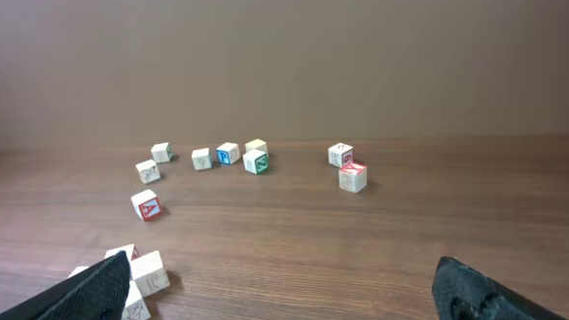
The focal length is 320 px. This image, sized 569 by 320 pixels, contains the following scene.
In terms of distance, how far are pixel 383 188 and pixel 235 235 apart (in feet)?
0.715

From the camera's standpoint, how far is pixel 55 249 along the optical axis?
422mm

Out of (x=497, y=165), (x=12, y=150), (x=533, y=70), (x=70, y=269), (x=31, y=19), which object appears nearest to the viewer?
(x=70, y=269)

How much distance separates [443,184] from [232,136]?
0.416m

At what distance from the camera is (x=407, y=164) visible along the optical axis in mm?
501

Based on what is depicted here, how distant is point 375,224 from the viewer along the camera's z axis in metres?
0.387

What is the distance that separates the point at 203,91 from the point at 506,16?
1.752ft

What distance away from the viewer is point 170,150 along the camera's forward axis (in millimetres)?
642

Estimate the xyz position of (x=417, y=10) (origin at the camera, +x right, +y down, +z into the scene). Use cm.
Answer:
(21.1, -23.7, 49.4)

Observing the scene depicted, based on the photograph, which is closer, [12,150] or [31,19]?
[31,19]

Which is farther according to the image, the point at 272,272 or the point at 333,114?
the point at 333,114

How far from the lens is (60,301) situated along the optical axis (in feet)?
0.217

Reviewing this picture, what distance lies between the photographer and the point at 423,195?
42.6 centimetres

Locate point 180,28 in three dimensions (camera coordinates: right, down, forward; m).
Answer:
(-0.196, -0.248, 0.588)

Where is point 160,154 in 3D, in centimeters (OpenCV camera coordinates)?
(-24.5, -1.2, 62.2)

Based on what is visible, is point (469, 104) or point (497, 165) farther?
point (469, 104)

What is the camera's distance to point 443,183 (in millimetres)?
445

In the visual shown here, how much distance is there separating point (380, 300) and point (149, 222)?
327 mm

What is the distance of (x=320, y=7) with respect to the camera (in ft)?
1.710

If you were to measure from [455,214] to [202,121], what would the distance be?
1.652 feet

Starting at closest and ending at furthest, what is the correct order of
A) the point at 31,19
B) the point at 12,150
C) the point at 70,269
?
the point at 70,269, the point at 31,19, the point at 12,150

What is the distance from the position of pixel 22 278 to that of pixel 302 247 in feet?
1.120

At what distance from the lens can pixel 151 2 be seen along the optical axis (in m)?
0.574
